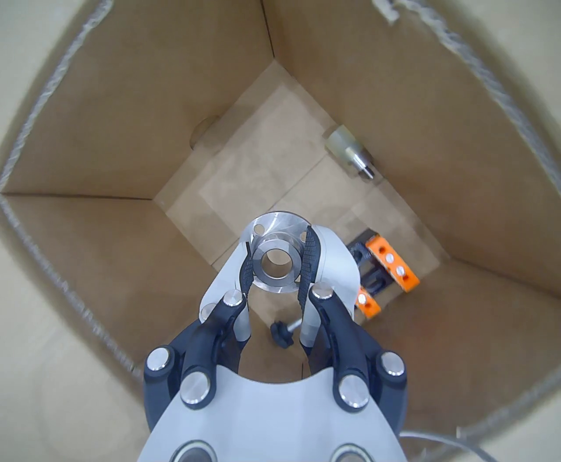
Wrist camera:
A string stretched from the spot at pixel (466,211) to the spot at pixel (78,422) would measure 0.281 metres.
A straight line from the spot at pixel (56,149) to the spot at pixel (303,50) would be 0.188 metres long.
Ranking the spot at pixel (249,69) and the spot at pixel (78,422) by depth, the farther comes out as the spot at pixel (249,69).
